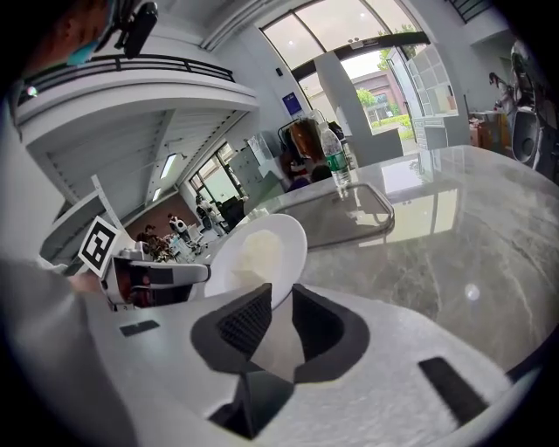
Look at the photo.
What's the z-distance of the spot at pixel <185, 154> from the camera? I need it in feet. Reply in plain English. -> It's roughly 10.2 ft from the lens.
the spot at pixel <268, 140> further from lens than the spot at pixel <354, 279>
Return a boolean. -> True
What's the spatial distance between the spot at pixel <297, 130> and the spot at pixel <354, 279>? I need it in feet. Reply in plain English. -> My estimate is 8.7 ft.
how far away is the spot at pixel <297, 130> from the camera in this shot
I need it in feet. Reply in plain English. -> About 7.0 ft from the camera.
Need to know how much deeper the spot at pixel <201, 145> is than the spot at pixel <291, 341>. I need it in feet. Reply in plain English. -> The spot at pixel <201, 145> is 10.3 ft farther back.
What's the distance from my viewpoint to the spot at pixel <197, 117>? I need it in feet. Reply in plain English. -> Looks like 6.4 ft.
